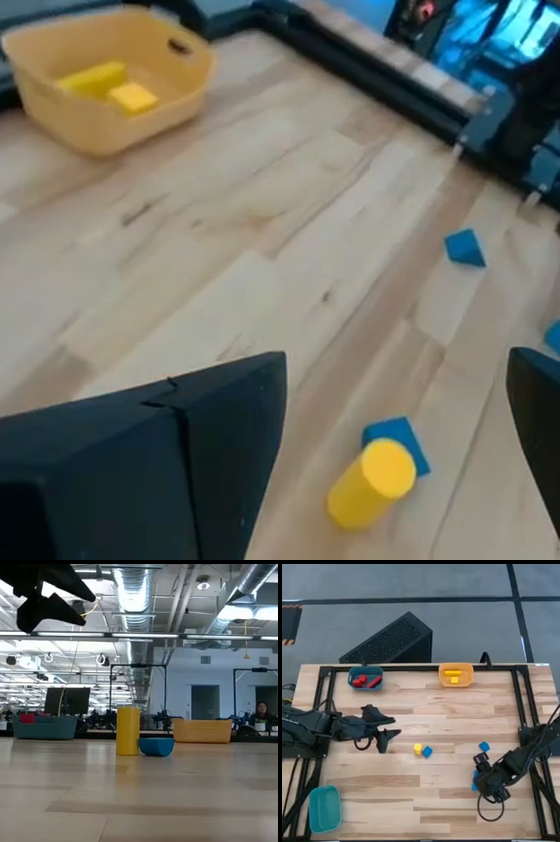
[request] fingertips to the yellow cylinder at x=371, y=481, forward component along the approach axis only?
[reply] approximately 10.5 centimeters
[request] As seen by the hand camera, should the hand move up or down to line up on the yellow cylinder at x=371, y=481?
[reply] down
